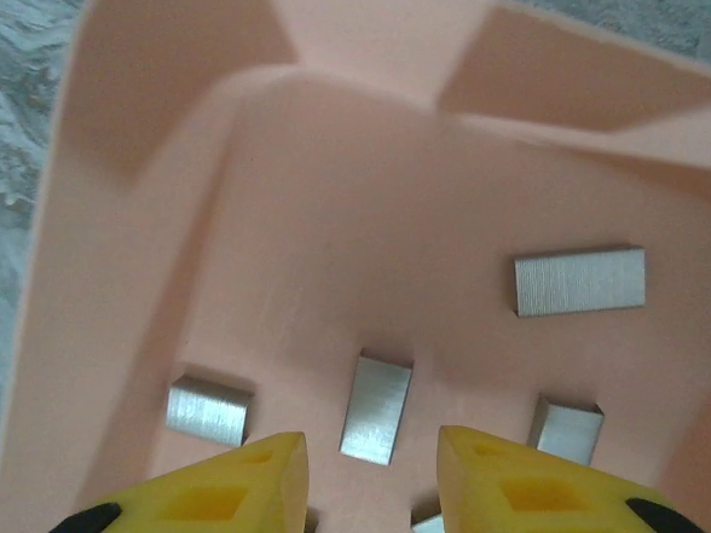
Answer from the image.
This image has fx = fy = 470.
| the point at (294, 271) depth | 10.9 cm |
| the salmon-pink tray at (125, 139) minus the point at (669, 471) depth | -2.6 cm |
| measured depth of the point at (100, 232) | 7.9 cm |
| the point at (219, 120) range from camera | 9.9 cm |
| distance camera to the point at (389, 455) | 10.8 cm |
